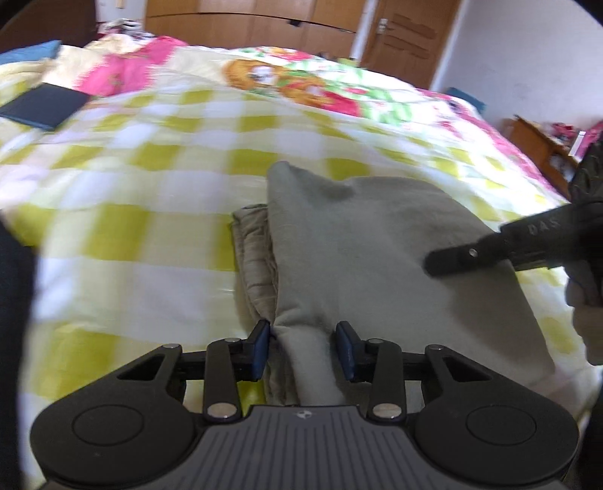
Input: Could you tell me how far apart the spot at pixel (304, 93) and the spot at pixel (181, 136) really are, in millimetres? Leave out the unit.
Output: 356
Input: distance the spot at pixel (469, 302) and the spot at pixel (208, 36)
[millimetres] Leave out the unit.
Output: 2279
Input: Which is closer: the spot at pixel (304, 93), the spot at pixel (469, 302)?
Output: spot at pixel (469, 302)
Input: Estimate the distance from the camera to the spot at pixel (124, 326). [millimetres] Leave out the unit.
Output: 149
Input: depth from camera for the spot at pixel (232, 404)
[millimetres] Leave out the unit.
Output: 62
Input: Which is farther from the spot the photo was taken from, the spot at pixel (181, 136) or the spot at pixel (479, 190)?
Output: spot at pixel (479, 190)
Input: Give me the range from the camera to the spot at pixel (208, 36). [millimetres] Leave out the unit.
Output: 1481
